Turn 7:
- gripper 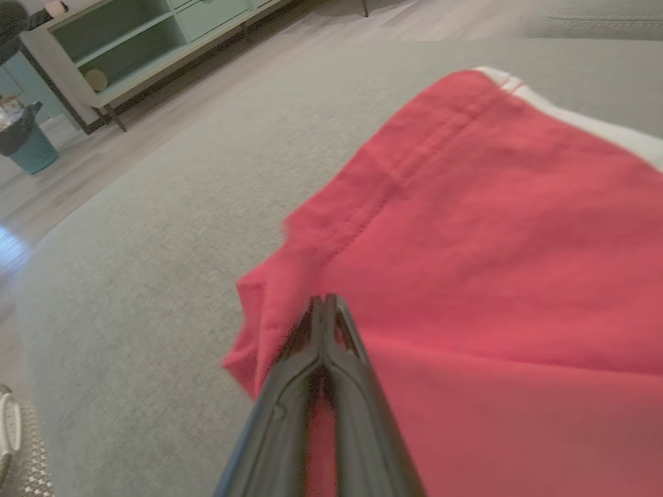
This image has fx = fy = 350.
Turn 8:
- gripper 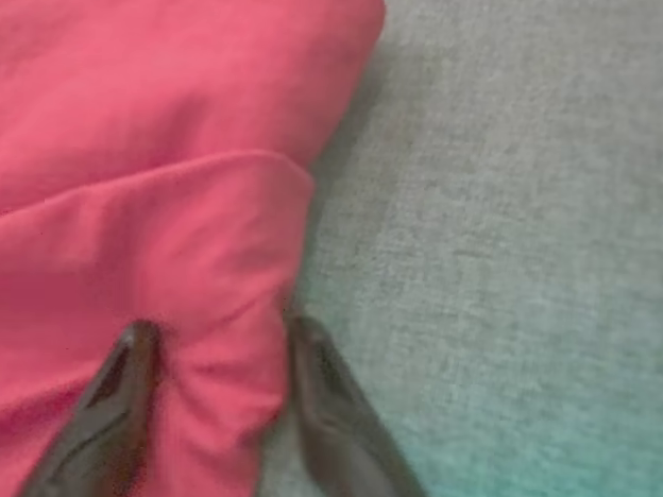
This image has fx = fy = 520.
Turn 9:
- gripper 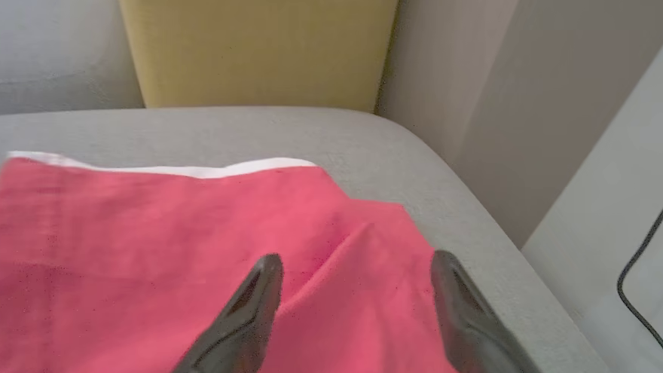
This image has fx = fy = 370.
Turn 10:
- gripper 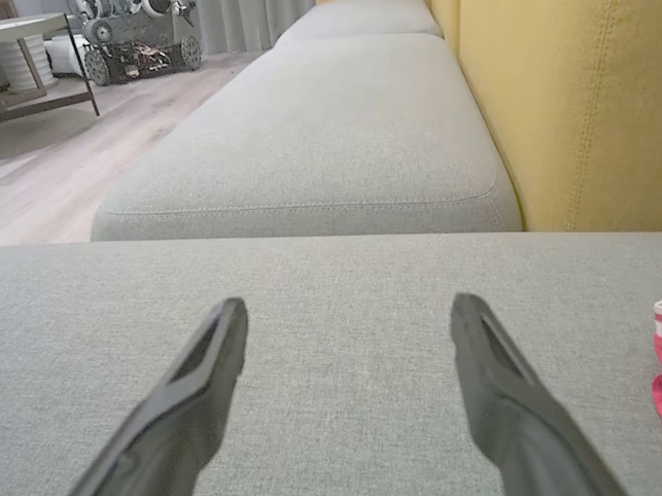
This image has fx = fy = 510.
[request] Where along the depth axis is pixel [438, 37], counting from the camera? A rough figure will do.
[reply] Roughly 1.43 metres.
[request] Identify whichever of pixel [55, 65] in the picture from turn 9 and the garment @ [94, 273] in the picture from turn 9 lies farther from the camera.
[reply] Pixel [55, 65] in the picture from turn 9.
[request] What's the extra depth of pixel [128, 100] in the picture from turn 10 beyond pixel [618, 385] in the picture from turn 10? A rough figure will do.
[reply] Roughly 2.44 metres.
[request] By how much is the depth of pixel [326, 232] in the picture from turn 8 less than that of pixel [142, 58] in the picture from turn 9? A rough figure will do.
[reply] 0.34 metres.
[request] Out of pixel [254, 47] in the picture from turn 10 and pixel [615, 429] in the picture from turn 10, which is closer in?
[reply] Pixel [615, 429] in the picture from turn 10.
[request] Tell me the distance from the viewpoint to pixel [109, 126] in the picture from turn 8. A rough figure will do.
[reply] Roughly 0.10 metres.
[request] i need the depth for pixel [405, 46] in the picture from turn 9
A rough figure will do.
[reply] Roughly 0.48 metres.
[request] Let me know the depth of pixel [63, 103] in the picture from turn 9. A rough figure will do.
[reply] Roughly 0.46 metres.
